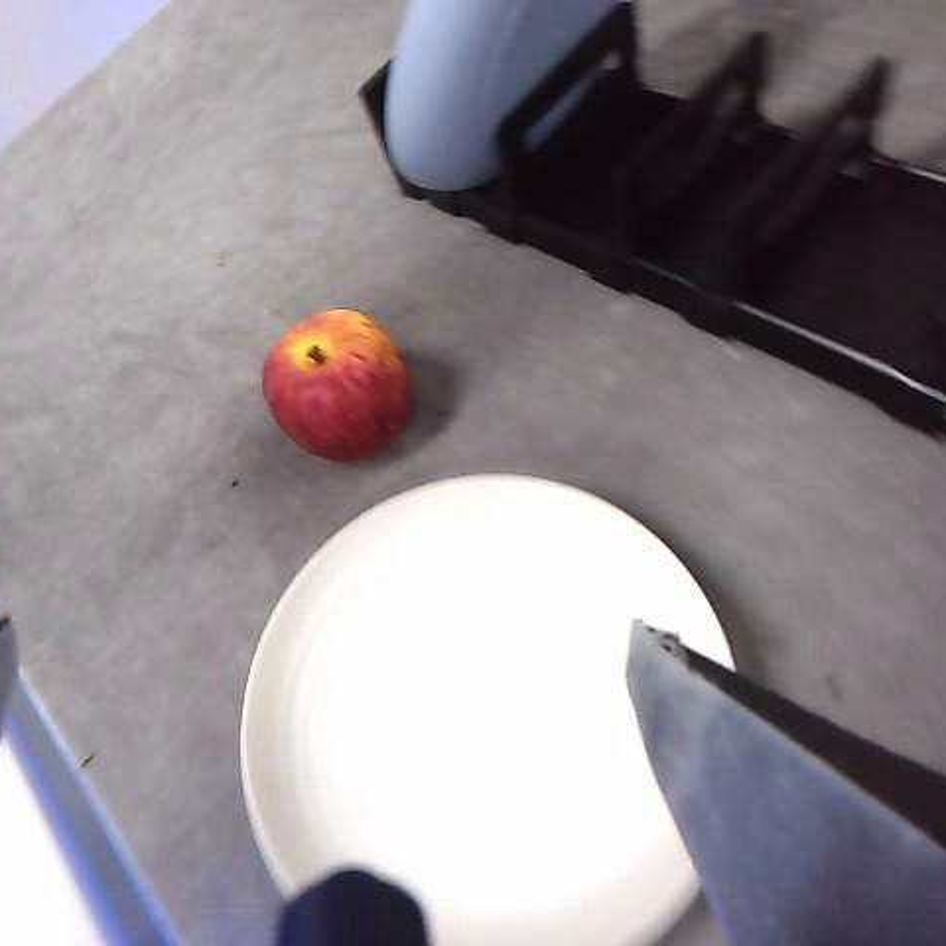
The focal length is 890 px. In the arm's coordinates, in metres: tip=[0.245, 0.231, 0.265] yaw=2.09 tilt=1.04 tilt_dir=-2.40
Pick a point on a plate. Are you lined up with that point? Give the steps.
Plate: at (485, 708)
Where the gripper would land if it went straight down: (565, 923)
Gap right in the picture ≈ -0.022 m
Gap up in the picture ≈ 0.083 m
Picture right, in the arm's axes = (cos(yaw), sin(yaw)) = (cos(2.09), sin(2.09)) = (-0.496, 0.868)
Picture up, in the arm's axes = (-sin(yaw), cos(yaw)) = (-0.868, -0.496)
Move = gap right × picture right + gap up × picture up = -0.022 × (-0.496, 0.868) + 0.083 × (-0.868, -0.496) = (-0.061, -0.060) m
New position = tip + move = (0.245, 0.231) + (-0.061, -0.060) = (0.184, 0.171) m
Distance to move = √((-0.061)² + (-0.060)²) = 0.086 m
Lined up (within 0.02 m)? 0.086 ≥ 0.02, so no
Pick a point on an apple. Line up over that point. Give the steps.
Apple: at (339, 383)
Where the gripper would land if it went straight down: (565, 923)
Gap right in the picture ≈ -0.067 m
Gap up in the picture ≈ 0.225 m
Picture right, in the arm's axes = (cos(yaw), sin(yaw)) = (cos(2.09), sin(2.09)) = (-0.496, 0.868)
Picture up, in the arm's axes = (-sin(yaw), cos(yaw)) = (-0.868, -0.496)
Move = gap right × picture right + gap up × picture up = -0.067 × (-0.496, 0.868) + 0.225 × (-0.868, -0.496) = (-0.162, -0.170) m
New position = tip + move = (0.245, 0.231) + (-0.162, -0.170) = (0.083, 0.061) m
Distance to move = √((-0.162)² + (-0.170)²) = 0.235 m
Lined up to begin with (within 0.02 m)? 0.235 ≥ 0.02, so no
